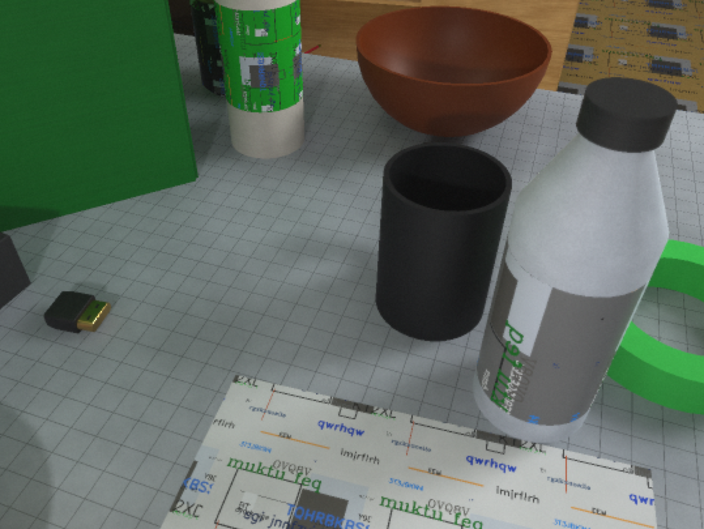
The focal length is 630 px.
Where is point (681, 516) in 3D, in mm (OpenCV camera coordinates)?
(147, 112, 284)

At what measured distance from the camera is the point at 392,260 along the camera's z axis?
335 mm

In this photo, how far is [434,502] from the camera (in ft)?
0.94

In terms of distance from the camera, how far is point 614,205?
22.6cm

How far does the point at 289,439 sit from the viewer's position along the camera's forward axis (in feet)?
1.01

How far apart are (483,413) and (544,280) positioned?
101mm

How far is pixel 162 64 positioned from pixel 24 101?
0.09 m

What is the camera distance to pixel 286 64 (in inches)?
17.80

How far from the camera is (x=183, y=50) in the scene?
0.64m

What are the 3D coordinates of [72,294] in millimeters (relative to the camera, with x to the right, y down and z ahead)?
(-163, 18, 364)

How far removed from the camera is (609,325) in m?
0.26

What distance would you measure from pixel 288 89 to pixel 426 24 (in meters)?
0.17

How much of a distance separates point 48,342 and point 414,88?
296 mm

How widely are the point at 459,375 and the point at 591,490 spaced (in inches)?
3.29

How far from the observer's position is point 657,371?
0.32 m

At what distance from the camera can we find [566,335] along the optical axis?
259 mm

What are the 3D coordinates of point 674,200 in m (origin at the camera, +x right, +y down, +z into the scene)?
(0.234, -0.046, 0.463)
